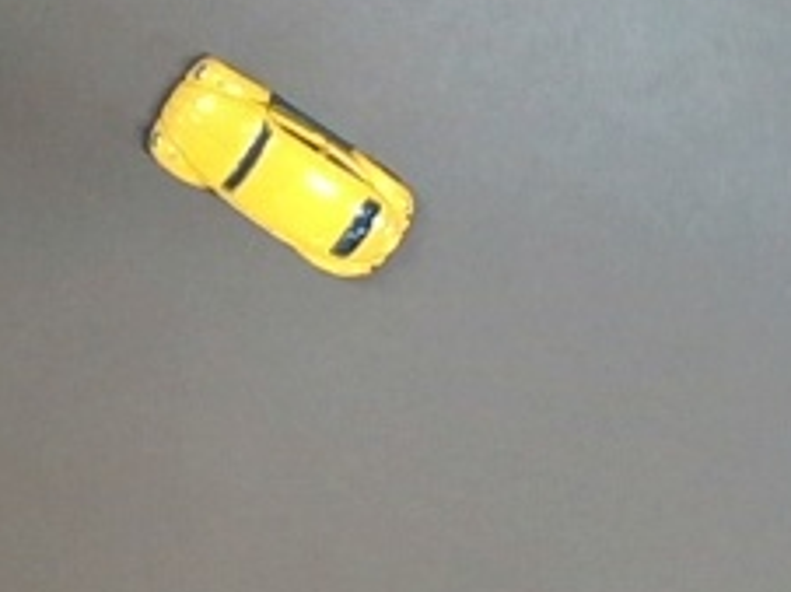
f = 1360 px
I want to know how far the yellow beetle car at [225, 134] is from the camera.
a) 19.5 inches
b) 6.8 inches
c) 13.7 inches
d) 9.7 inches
a) 19.5 inches
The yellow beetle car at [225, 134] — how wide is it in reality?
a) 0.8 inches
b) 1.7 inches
b) 1.7 inches
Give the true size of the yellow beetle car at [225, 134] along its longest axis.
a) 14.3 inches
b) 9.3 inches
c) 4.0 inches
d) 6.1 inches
c) 4.0 inches
